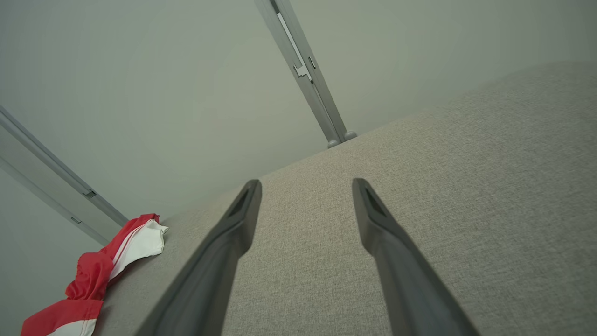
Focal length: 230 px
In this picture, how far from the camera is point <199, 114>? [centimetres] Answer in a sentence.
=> Along the camera's viewing axis, point <199, 114> is 68.5 cm out.
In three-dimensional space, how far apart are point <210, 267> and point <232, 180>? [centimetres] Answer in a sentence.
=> Measured in 3D, the distance from point <210, 267> to point <232, 180> is 76.4 cm.
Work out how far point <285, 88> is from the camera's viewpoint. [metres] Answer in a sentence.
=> The range from the camera to point <285, 88> is 0.641 m.
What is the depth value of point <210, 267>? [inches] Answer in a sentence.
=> Point <210, 267> has a depth from the camera of 2.6 in.
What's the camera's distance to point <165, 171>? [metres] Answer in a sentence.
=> From where the picture was taken, point <165, 171> is about 0.791 m away.
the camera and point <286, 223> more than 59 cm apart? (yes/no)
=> no
